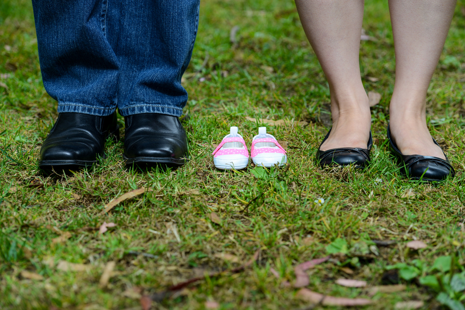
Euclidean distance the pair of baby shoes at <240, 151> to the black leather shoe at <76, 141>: 0.268 meters
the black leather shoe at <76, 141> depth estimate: 0.743 meters
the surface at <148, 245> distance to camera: 0.624 meters
